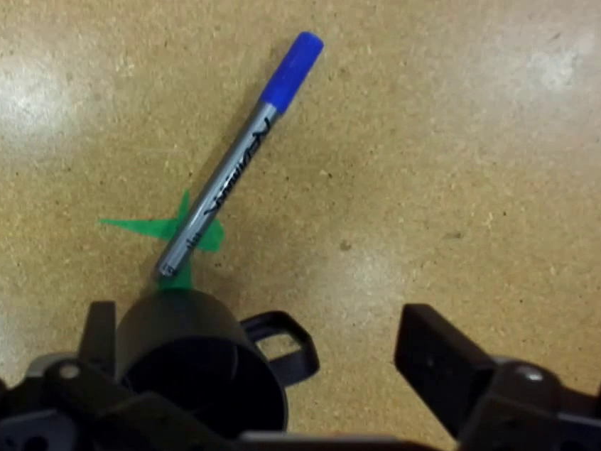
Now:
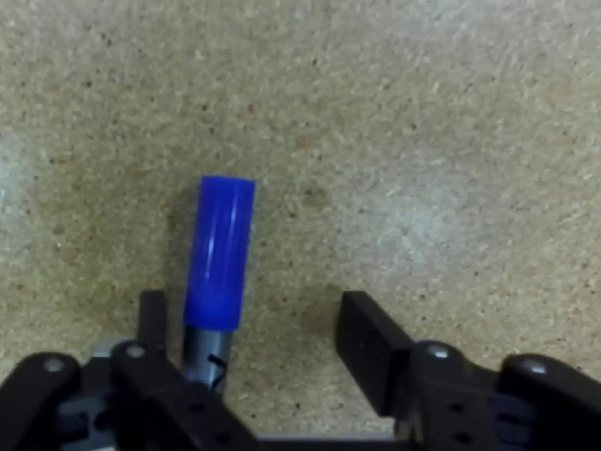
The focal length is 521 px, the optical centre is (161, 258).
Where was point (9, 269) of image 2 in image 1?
[183, 35]
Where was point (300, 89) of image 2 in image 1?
[361, 17]
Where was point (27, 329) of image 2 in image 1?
[176, 70]
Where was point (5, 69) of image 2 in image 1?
out of view
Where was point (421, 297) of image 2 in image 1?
[371, 153]
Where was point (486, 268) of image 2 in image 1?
[408, 154]
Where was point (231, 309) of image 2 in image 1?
[284, 101]
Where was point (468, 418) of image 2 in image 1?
on the gripper
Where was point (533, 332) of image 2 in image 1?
[416, 199]
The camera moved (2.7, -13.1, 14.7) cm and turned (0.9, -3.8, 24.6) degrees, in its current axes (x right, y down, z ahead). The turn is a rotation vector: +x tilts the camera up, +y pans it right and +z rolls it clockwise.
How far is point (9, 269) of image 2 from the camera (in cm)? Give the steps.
Same point in image 1: (183, 35)
Lens distortion: small
Corrected for the turn = (183, 35) rotated by (-0.9, 3.8, -24.6) degrees = (124, 48)
Parallax in y = 48 - 269 = -221 px
Pixels from centre = 48 - 258 = -210 px
Depth = (focal length · move down - pixels from centre · move ahead) / parallax = (521 · (-13.1) - (-210) · 14.7) / (-221) = (-6825.1 - (-3087)) / (-221) = -3738.1 / (-221) = 16.9 cm
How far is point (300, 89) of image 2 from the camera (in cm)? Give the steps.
Same point in image 1: (361, 17)
Lens distortion: small
Corrected for the turn = (361, 17) rotated by (-0.9, 3.8, -24.6) degrees = (279, -47)
Parallax in y = -47 - 89 = -136 px
Pixels from centre = -47 - 258 = -305 px
Depth = (focal length · move down - pixels from centre · move ahead) / parallax = (521 · (-13.1) - (-305) · 14.7) / (-136) = (-6825.1 - (-4483.5)) / (-136) = -2341.6 / (-136) = 17.2 cm
